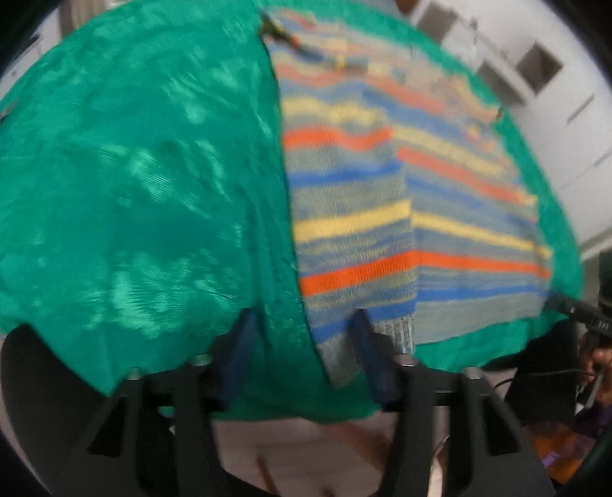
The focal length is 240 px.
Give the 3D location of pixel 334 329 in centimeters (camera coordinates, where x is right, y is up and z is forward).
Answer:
(1.7, -4.1, 12.3)

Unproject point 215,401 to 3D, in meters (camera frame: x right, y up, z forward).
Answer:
(-0.029, -0.048, 0.063)

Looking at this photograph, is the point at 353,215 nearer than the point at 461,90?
Yes

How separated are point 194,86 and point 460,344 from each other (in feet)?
0.94

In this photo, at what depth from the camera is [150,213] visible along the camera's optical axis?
111 mm

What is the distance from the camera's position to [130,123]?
0.12m

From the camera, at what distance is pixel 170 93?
0.13 metres

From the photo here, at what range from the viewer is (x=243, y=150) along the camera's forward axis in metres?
0.13

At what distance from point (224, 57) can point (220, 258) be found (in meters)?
0.20

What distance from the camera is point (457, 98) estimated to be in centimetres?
25.3

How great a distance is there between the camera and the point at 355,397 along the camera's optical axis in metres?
0.12

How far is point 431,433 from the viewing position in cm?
4.2

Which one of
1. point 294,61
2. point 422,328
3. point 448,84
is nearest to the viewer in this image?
point 422,328

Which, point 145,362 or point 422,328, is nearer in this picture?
point 145,362

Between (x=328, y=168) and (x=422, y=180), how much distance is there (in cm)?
7.6

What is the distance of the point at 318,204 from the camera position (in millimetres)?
131

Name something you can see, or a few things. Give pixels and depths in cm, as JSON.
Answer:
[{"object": "green tablecloth", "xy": [145, 184], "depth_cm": 11.3}, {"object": "small knitted sweater", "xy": [383, 199], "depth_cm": 13.4}]

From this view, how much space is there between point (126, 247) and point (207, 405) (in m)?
0.10
